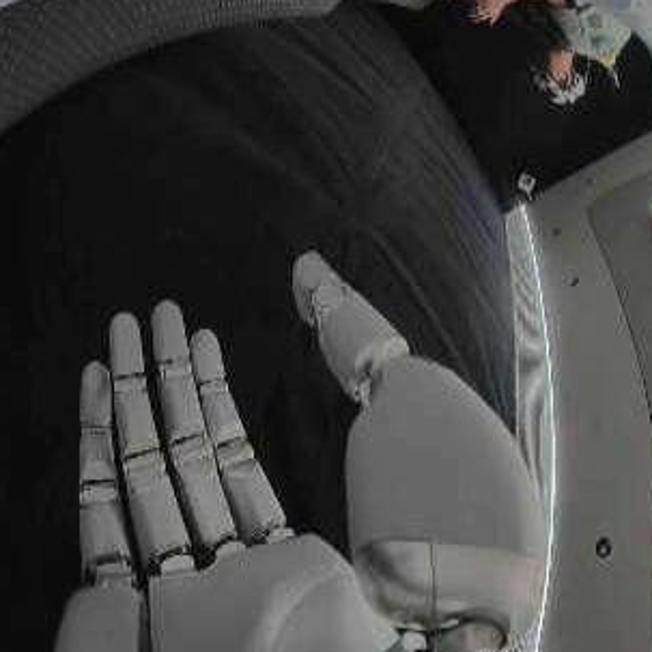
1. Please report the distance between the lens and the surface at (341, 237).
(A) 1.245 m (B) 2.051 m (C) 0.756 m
C
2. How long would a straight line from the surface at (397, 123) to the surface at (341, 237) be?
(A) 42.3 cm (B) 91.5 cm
B
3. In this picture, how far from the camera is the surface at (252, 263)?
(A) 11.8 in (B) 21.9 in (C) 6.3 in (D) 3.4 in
B
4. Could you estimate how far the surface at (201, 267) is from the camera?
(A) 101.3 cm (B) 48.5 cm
B
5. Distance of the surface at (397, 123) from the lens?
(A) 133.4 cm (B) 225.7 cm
A
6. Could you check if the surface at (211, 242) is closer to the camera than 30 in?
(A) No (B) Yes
B
